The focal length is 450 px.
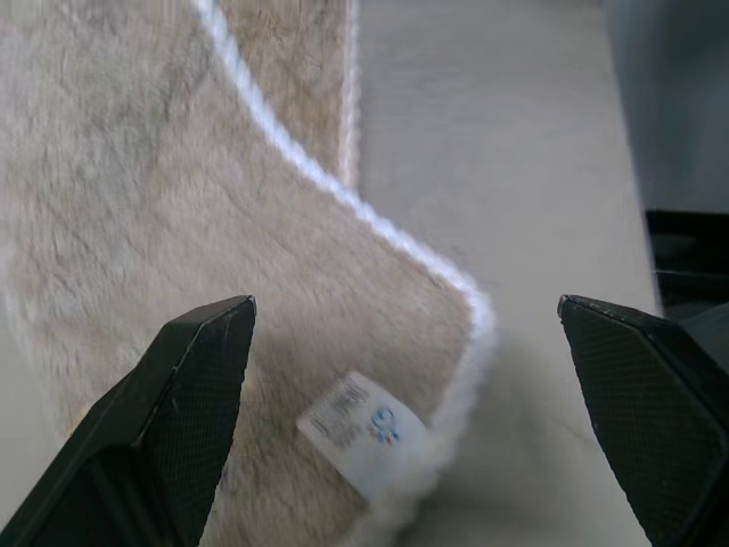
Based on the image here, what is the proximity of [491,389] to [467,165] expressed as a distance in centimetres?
11.5

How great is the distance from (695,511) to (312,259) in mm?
120

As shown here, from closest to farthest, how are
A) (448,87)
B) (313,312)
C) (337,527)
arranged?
1. (337,527)
2. (313,312)
3. (448,87)

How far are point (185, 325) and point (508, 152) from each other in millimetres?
181

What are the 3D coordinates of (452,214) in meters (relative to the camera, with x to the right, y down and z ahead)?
(0.035, -0.025, 0.183)

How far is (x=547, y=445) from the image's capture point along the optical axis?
11.9 cm

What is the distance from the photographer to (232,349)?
89mm

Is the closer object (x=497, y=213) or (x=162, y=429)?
(x=162, y=429)

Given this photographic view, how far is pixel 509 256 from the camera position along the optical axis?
0.166 metres

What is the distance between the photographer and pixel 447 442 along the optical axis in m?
0.122

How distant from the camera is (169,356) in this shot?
0.224ft

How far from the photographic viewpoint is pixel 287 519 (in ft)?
0.363

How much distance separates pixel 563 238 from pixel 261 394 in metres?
0.124

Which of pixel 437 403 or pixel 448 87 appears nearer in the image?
pixel 437 403

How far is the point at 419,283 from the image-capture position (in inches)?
5.95

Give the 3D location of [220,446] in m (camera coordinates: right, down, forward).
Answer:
(-0.026, 0.030, 0.079)

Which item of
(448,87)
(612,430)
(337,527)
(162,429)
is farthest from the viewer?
(448,87)

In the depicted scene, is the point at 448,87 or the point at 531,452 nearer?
the point at 531,452

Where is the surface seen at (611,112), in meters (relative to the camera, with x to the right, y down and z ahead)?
(0.123, -0.083, 0.223)

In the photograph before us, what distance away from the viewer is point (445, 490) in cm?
11.5

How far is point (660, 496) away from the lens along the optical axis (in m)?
0.069

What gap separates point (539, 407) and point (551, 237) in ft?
0.242
